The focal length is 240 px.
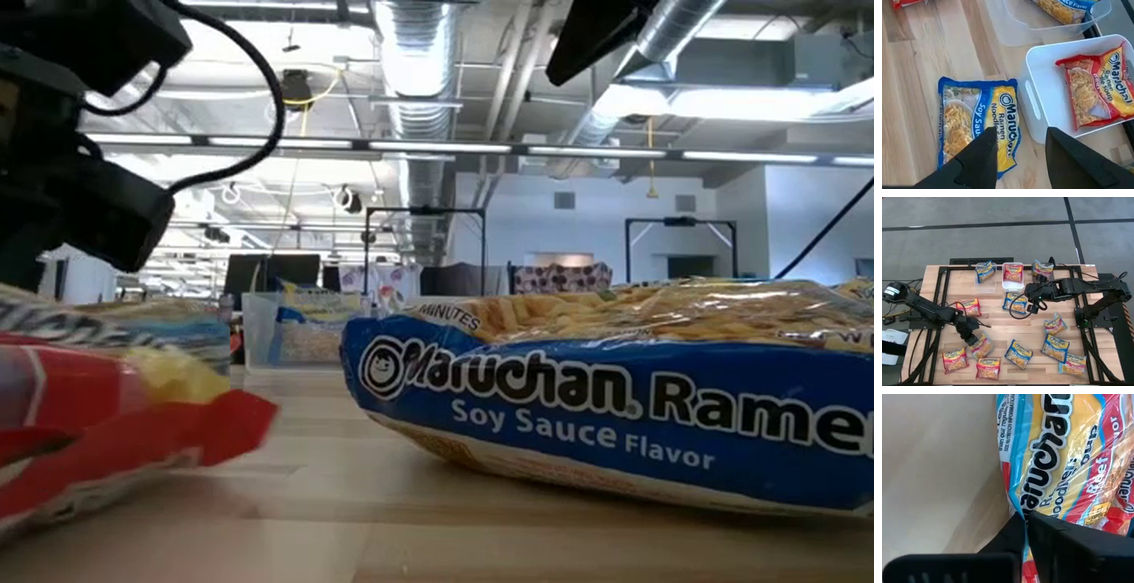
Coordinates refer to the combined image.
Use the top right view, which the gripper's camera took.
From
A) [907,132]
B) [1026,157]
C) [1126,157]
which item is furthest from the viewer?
[1126,157]

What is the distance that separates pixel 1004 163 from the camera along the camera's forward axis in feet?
1.08

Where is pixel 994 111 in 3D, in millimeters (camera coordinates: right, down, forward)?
(-20, 24, 348)

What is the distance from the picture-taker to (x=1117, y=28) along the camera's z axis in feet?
5.59

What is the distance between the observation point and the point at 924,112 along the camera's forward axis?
34.9 cm

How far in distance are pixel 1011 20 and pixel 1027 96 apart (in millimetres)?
120

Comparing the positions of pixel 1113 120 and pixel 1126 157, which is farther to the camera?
pixel 1126 157

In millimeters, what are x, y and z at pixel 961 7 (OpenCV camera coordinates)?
(-83, -157, 432)

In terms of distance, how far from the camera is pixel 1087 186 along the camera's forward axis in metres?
0.07

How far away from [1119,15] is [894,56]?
177.0cm

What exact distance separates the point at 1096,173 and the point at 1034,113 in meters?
0.28

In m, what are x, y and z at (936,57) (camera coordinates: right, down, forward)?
(-0.115, -0.060, 0.385)

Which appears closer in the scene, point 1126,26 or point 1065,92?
point 1065,92

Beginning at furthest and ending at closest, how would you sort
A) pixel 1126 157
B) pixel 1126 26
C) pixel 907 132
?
pixel 1126 26
pixel 1126 157
pixel 907 132

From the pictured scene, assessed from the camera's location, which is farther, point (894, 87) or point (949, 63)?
point (949, 63)

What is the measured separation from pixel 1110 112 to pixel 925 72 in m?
0.30

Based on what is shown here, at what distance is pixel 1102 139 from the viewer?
427 millimetres

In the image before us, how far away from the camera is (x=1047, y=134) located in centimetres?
10.1

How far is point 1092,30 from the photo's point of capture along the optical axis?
48.1 cm

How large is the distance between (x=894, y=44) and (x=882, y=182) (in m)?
0.20

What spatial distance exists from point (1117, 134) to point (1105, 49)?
0.503 ft

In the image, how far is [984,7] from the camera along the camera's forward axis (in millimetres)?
444

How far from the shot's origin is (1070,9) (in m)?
0.44
